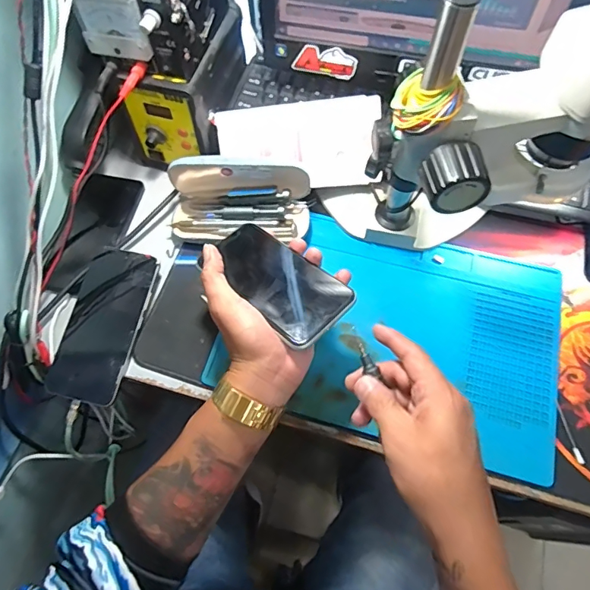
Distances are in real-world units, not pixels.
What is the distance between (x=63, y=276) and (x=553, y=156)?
1.770 feet

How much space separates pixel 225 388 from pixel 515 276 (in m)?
0.345

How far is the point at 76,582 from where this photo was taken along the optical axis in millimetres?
350

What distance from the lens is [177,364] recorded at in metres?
0.476

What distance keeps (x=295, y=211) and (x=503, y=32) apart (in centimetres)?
27.1

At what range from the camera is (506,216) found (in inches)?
21.44

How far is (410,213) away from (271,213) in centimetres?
15.6

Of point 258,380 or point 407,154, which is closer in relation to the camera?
point 258,380

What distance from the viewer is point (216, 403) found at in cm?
37.7

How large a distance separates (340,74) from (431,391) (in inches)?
14.60

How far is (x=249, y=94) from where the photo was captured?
21.96 inches

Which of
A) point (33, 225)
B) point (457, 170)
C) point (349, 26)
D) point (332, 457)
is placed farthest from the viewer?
point (332, 457)

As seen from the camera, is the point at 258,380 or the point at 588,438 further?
the point at 588,438

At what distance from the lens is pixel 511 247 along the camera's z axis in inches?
20.72

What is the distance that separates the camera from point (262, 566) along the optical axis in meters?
0.672

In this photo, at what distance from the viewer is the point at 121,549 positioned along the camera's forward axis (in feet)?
1.198

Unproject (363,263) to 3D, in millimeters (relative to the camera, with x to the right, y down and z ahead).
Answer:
(78, -37, 522)

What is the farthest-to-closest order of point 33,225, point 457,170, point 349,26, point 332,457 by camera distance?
point 332,457 → point 349,26 → point 33,225 → point 457,170

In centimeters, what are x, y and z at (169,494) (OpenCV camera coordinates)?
(-10.1, 16.1, 37.0)

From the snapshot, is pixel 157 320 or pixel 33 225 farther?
pixel 157 320

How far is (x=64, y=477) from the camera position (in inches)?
26.30

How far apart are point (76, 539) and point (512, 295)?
480mm

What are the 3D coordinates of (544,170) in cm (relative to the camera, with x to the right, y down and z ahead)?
(23.3, -11.7, 43.1)
